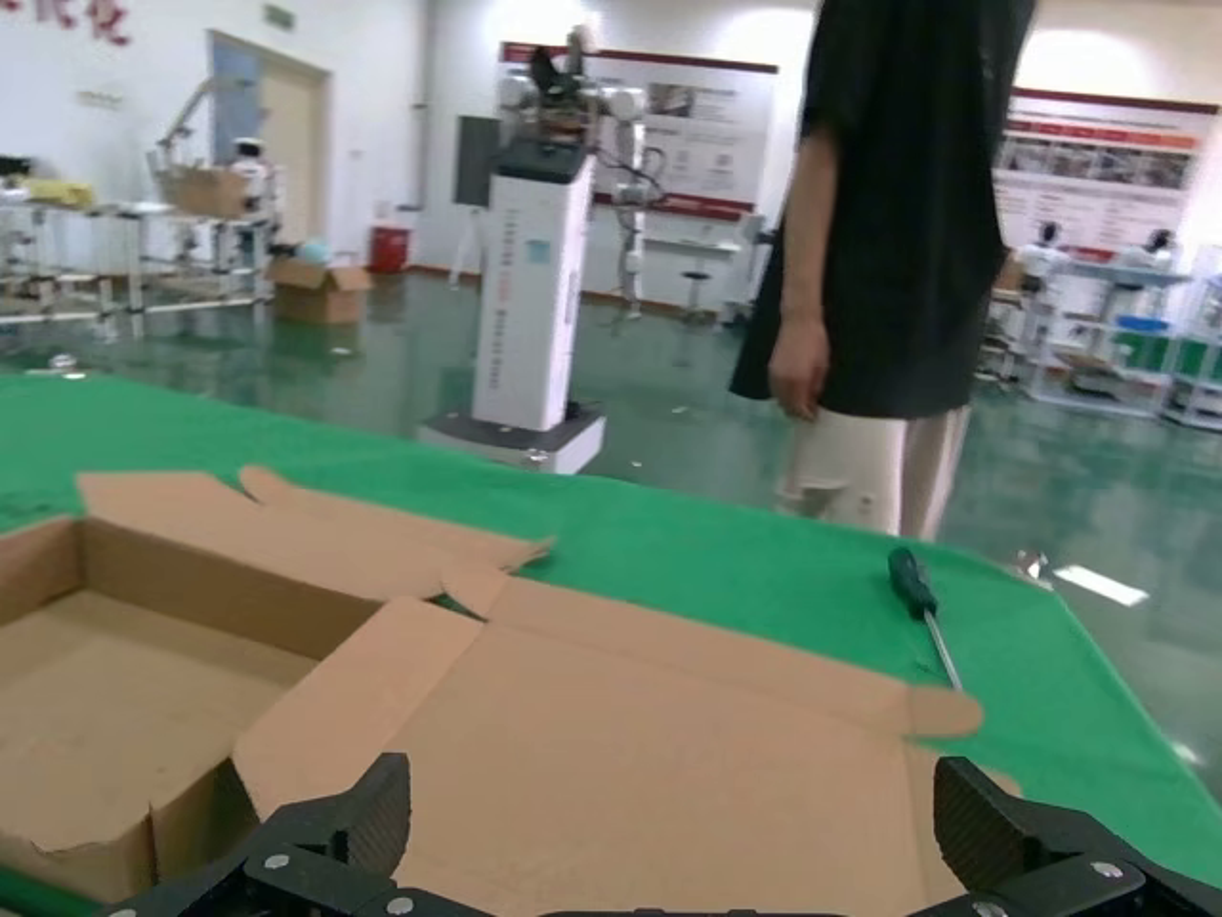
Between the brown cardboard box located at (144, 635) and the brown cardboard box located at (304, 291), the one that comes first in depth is the brown cardboard box located at (144, 635).
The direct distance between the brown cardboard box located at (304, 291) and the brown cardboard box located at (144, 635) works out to 5.277 meters.
